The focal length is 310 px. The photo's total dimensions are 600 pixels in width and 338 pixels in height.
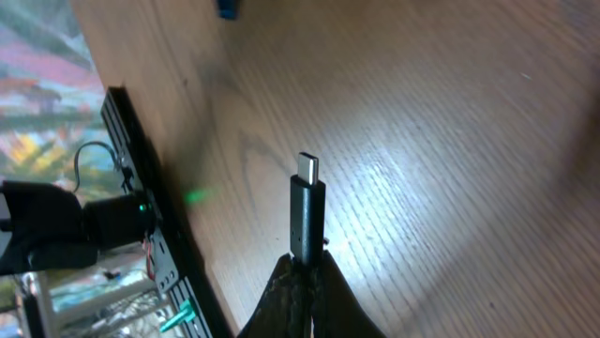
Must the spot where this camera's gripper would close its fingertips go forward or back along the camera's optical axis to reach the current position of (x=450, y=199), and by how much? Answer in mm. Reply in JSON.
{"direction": "forward", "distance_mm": 83}

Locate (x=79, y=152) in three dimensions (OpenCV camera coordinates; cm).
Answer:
(-75.8, -5.2, 104.9)

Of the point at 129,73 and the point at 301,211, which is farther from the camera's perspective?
the point at 129,73

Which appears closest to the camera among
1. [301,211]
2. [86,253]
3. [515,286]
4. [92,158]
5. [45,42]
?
[301,211]

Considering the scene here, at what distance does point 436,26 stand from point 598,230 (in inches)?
5.03

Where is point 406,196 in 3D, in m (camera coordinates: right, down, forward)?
(0.070, 0.019, 0.195)

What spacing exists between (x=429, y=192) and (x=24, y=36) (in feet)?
2.930

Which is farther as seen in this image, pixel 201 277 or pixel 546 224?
pixel 201 277

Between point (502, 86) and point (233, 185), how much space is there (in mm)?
238

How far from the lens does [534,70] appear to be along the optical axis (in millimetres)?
146

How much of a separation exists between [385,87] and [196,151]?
0.764 feet

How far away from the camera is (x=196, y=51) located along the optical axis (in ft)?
1.067

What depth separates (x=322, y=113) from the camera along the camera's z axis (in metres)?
0.229

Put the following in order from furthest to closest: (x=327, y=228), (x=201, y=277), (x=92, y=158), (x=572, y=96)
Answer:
(x=92, y=158) > (x=201, y=277) > (x=327, y=228) > (x=572, y=96)

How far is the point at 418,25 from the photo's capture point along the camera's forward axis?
177 millimetres

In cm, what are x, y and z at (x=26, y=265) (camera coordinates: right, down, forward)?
(-24.8, 9.0, 27.6)

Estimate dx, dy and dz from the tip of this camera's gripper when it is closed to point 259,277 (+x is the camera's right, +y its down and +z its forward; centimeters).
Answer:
(-3.7, 7.4, 20.7)

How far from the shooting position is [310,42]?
228 millimetres

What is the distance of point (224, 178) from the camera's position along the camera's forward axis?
0.319m

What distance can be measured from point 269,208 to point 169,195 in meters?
0.191

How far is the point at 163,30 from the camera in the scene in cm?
36.3

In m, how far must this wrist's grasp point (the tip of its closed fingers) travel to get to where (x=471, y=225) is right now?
0.126

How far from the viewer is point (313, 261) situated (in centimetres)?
8.6

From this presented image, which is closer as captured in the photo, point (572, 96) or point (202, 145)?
point (572, 96)

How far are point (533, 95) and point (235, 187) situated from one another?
24.7cm

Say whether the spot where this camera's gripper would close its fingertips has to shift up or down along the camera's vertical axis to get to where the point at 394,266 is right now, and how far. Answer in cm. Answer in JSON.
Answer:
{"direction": "down", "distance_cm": 3.2}

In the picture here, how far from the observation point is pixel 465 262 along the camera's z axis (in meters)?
0.176
